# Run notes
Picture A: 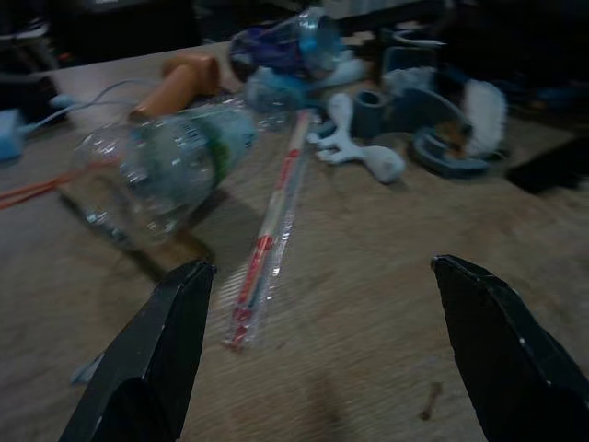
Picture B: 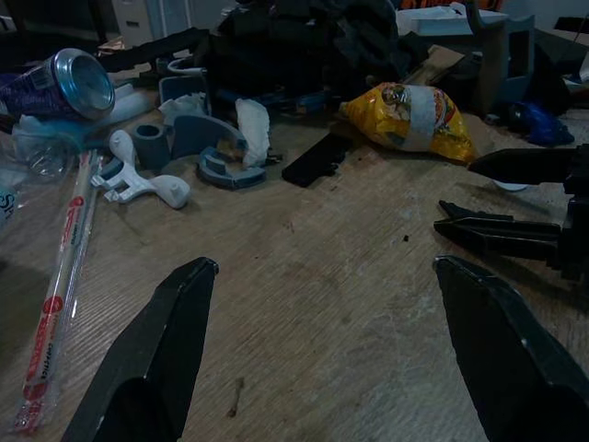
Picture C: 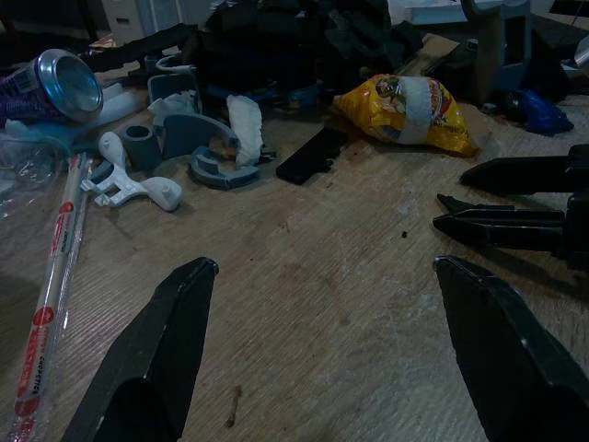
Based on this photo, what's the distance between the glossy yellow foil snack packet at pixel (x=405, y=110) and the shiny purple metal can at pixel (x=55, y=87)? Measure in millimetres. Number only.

282

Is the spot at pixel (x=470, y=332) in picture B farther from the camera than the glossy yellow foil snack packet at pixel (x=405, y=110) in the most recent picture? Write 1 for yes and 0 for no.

0

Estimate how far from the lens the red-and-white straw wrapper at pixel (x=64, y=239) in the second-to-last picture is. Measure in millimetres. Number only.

242

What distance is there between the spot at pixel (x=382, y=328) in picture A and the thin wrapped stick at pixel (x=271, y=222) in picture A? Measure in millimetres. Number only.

97

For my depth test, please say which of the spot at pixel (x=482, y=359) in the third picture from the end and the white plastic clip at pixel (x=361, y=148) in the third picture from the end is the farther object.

white plastic clip at pixel (x=361, y=148) in the third picture from the end

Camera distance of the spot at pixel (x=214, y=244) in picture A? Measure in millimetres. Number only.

234

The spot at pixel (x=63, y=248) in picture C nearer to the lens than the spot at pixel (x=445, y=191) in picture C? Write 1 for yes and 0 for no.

1

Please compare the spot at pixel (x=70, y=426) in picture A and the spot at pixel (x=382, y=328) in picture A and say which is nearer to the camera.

spot at pixel (x=70, y=426) in picture A

